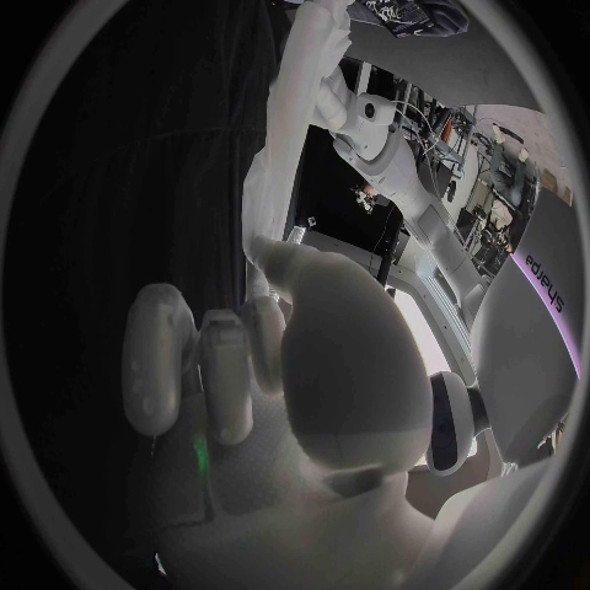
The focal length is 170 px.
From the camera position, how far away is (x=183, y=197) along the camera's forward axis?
0.492 meters

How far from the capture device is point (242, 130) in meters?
0.721

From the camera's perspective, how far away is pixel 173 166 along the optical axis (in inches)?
15.76

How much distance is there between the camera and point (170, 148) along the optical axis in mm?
357

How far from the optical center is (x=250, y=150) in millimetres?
866

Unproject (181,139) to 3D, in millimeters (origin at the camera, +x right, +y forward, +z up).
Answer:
(-363, 385, 413)

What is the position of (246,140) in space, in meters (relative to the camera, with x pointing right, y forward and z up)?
(-0.258, 0.792, 0.724)

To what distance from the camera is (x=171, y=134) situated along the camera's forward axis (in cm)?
34.0

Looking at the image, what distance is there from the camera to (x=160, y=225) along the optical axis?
1.383ft

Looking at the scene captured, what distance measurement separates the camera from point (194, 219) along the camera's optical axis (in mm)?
589

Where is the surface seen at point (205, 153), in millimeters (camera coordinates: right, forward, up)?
(-343, 526, 460)

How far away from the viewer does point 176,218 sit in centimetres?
48.6
